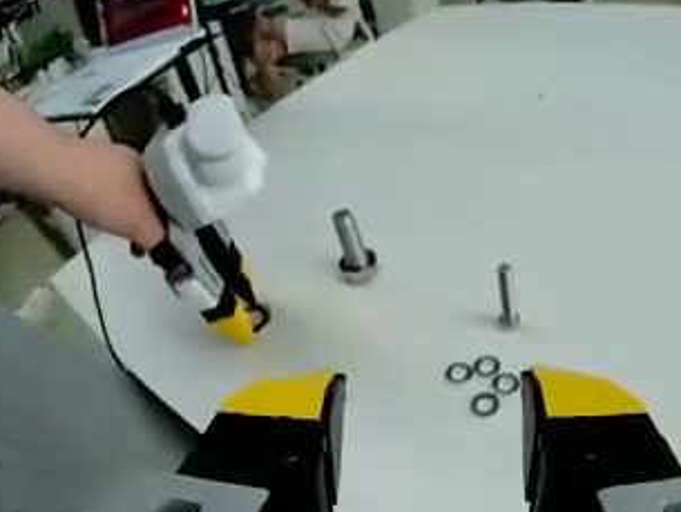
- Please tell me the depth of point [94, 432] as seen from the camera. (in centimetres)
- 37 cm
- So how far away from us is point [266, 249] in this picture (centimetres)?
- 51 cm
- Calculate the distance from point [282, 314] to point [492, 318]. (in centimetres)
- 18 cm
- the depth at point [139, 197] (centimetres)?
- 30 cm
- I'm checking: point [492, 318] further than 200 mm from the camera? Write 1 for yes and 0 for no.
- 1
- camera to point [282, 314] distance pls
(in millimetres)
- 426 mm
